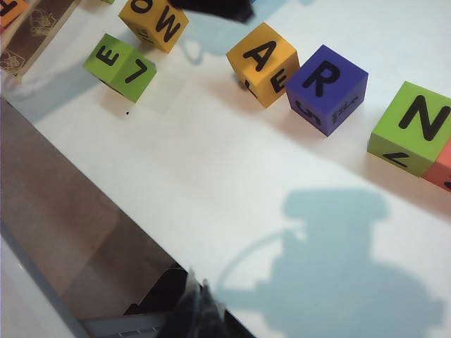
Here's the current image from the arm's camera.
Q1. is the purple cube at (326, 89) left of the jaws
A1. no

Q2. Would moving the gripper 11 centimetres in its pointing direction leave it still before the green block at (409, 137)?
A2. yes

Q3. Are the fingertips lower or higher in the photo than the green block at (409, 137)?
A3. lower

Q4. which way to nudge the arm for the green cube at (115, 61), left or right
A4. left

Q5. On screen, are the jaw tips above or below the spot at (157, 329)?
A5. above

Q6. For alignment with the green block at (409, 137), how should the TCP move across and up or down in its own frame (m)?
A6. right by 0.143 metres, down by 0.027 metres

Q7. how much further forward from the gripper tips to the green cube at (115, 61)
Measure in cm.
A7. 30.8 centimetres

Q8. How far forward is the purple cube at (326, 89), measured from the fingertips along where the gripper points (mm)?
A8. 211 millimetres

